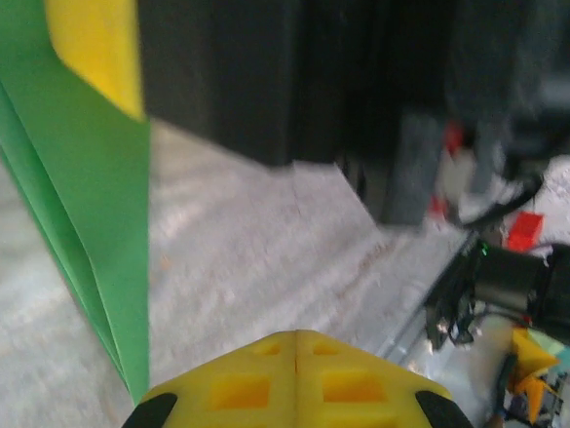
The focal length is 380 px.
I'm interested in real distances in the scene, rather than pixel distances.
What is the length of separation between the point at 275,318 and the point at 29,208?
123 mm

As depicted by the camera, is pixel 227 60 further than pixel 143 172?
No

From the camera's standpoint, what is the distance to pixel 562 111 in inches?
3.47

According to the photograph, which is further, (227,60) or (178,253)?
(178,253)

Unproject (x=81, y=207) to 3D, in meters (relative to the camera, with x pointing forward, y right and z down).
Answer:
(0.115, -0.062, -0.002)

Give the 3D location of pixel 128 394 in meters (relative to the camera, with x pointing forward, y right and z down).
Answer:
(0.139, -0.057, 0.066)

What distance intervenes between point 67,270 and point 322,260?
0.131 metres

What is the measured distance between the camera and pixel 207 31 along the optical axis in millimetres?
74

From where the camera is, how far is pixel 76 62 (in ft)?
0.297

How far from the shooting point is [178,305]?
0.487ft

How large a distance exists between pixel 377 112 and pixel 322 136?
0.72 inches

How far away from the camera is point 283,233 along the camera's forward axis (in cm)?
18.5

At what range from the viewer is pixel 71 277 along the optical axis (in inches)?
4.60

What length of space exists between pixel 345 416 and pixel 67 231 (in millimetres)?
96

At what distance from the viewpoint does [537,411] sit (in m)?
0.704

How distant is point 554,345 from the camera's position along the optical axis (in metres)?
0.678

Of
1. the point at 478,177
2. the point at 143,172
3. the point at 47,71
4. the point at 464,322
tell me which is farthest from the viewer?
the point at 464,322

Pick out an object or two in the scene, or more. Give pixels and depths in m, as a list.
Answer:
- marble table [263,247]: 0.177 m
- paper [88,217]: 0.117 m
